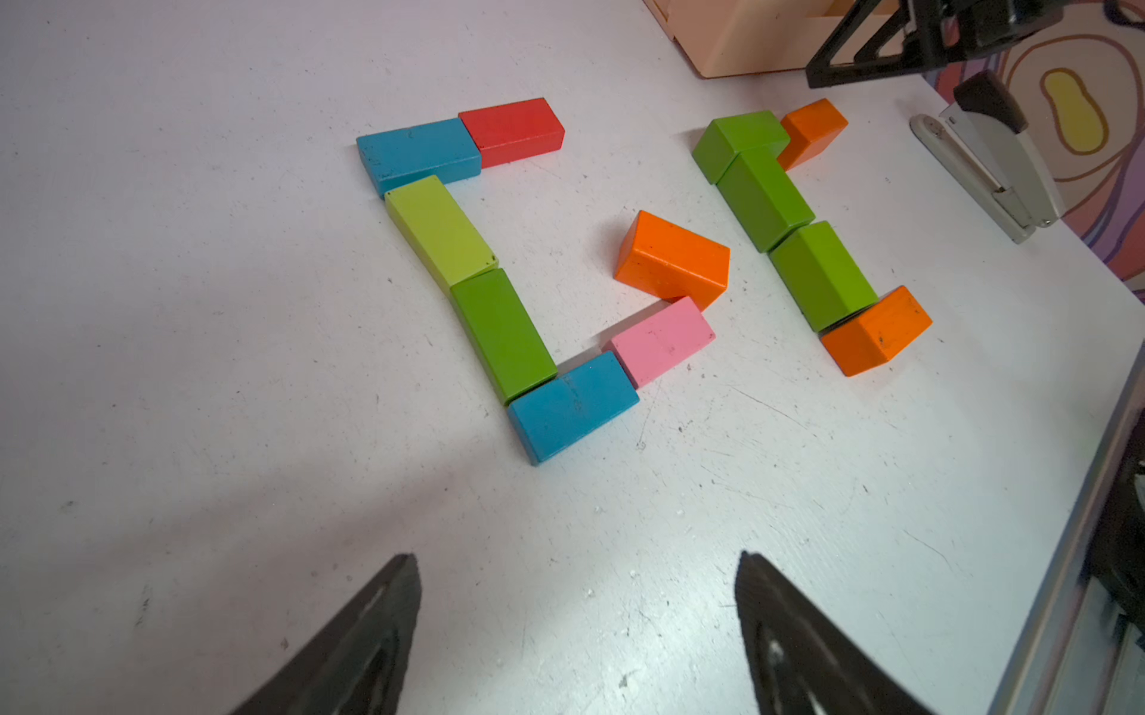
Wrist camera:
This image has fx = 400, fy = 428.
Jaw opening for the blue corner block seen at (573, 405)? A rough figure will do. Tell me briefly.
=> Maybe 0.03 metres.
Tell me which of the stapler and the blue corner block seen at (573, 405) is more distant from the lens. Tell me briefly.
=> The more distant is the stapler.
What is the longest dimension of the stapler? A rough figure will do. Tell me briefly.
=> Approximately 0.14 metres.
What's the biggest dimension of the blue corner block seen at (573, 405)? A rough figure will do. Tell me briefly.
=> I'd guess 0.06 metres.
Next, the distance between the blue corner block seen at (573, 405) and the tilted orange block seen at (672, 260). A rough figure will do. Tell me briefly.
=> 0.10 metres or so.
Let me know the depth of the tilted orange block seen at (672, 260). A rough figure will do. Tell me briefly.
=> The depth is 0.22 metres.
